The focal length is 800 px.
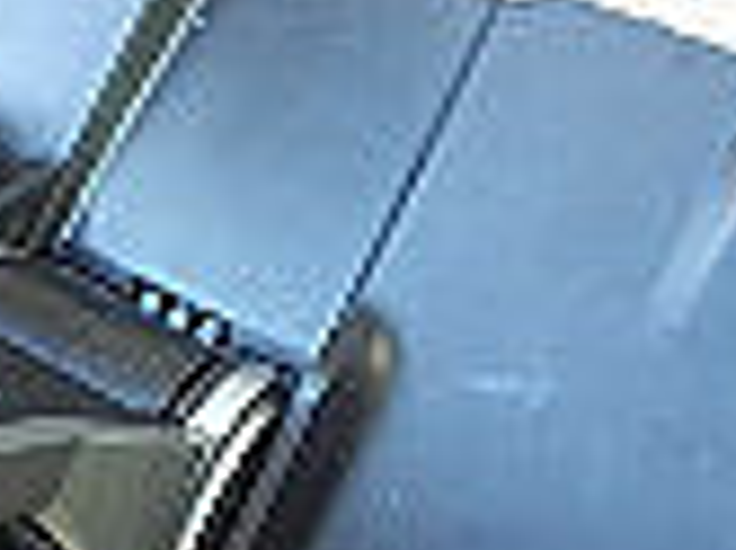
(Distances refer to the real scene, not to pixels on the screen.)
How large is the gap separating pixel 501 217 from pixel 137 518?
224 millimetres

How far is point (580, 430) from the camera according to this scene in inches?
15.12

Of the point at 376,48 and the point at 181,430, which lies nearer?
the point at 181,430

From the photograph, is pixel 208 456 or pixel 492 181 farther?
pixel 492 181

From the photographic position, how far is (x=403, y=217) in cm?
41.3

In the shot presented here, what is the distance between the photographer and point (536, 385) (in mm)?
389

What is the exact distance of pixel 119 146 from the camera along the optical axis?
47.0 cm

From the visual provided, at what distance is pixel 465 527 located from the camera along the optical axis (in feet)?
1.247

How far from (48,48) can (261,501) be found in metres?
0.304

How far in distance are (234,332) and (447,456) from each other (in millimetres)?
130

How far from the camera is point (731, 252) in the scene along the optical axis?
1.280 ft

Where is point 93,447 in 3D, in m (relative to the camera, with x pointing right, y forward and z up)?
(-0.090, 0.250, -0.057)

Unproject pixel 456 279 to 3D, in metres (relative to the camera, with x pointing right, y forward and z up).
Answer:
(0.042, 0.402, -0.003)

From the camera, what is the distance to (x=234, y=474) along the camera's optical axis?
0.327 m

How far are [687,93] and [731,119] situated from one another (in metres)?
0.023

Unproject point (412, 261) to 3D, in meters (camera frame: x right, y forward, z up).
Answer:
(0.021, 0.406, 0.006)

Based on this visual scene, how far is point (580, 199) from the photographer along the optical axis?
0.403 meters

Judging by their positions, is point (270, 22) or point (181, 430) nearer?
point (181, 430)

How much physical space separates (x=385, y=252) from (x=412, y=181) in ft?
0.132

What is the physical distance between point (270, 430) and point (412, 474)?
0.255ft

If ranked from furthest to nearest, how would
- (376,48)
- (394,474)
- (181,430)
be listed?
1. (376,48)
2. (394,474)
3. (181,430)

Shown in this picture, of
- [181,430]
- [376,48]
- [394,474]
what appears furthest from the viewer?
[376,48]

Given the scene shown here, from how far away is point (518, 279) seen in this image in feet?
1.308
